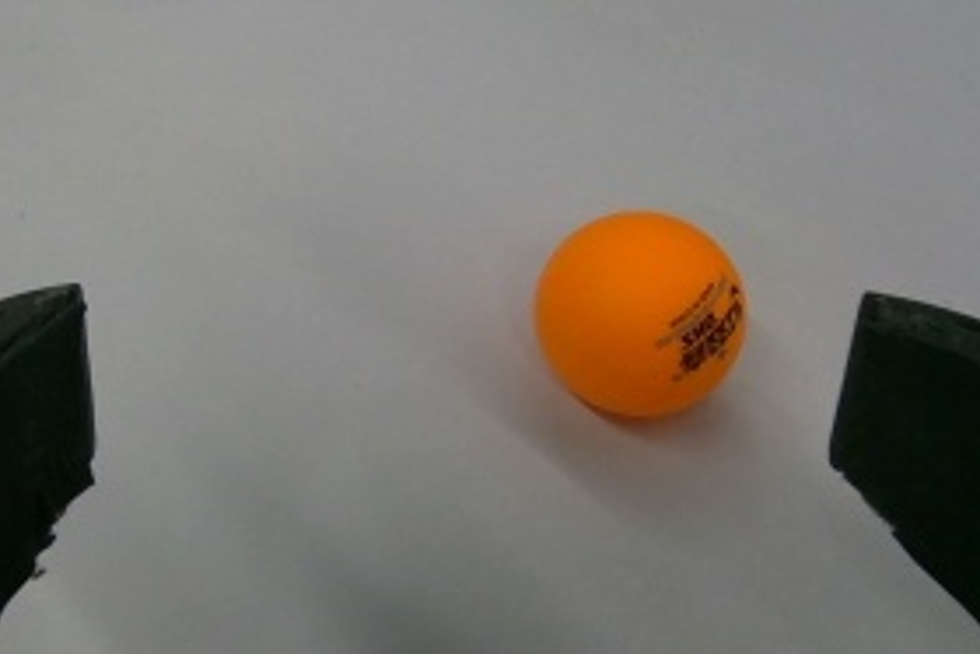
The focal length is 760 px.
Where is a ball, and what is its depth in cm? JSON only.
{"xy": [642, 313], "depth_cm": 13.3}
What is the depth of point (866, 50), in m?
0.219
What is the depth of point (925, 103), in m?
0.205
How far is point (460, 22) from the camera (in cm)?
23.7
